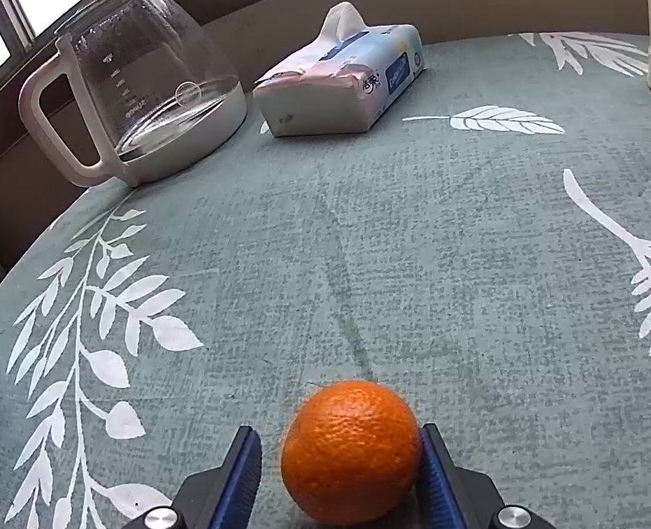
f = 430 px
<question>Note to self: check how much farther the spot at pixel column 70, row 158 is from the camera than the spot at pixel column 559, row 310. Use mm. Roughly is fine. Digits only.</question>
<answer>204</answer>
<question>Please tell me the depth of the spot at pixel column 322, row 200 as seen from the camera. Use mm. Roughly is fine. Digits only.</question>
<answer>230</answer>
<question>Report the depth value at the orange at column 353, row 450. Use mm. Roughly is fine. Digits only.</question>
<answer>96</answer>
<question>Could you estimate how far the spot at pixel column 196, row 319 is from the camera? Use mm. Roughly is fine. Digits only.</question>
<answer>201</answer>
<question>Distance of the spot at pixel column 529, row 248 from camera < 300 mm? True or false?</question>
<answer>True</answer>
